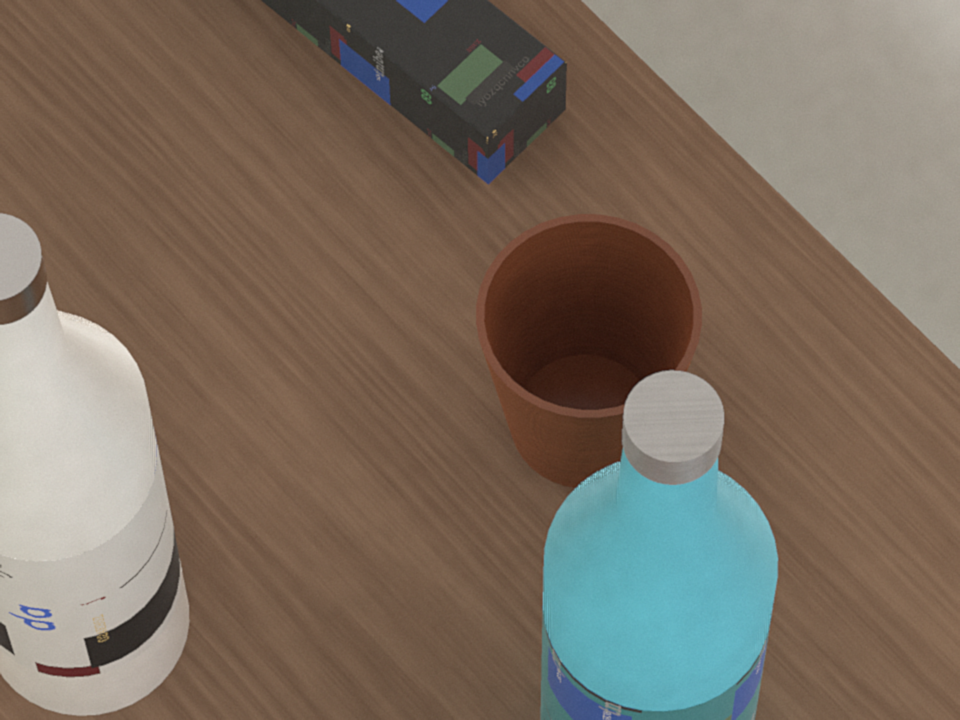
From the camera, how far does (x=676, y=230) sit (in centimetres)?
155.0

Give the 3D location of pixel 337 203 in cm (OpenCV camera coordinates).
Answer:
(-5.6, -6.1, 155.6)

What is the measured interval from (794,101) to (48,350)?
2.182ft

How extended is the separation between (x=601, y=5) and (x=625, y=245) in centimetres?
51.8

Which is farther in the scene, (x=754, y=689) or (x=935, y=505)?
(x=935, y=505)

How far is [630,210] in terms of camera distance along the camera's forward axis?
5.098 feet

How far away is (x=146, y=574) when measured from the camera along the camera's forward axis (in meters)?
1.384

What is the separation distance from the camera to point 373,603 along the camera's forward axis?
1.484m

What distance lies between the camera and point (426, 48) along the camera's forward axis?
154.0cm

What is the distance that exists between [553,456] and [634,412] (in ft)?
0.937

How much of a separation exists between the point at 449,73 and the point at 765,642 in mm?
316

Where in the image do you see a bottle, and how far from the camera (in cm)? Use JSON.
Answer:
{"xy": [658, 574], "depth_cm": 124.5}

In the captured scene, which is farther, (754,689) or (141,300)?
(141,300)

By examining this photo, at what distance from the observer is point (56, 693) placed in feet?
4.748

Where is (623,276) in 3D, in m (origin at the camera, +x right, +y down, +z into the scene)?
(0.053, -0.031, 1.473)

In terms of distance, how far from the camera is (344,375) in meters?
1.524

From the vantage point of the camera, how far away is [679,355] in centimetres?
145.7

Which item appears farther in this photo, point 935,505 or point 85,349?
point 935,505
